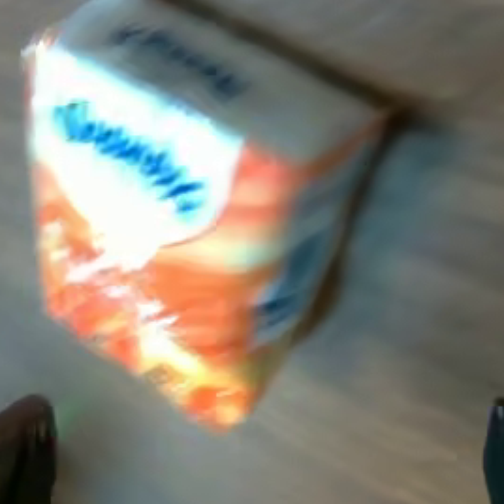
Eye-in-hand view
The breadth of the carton is about 7 centimeters.
The scene depth at the carton is 9 centimeters.
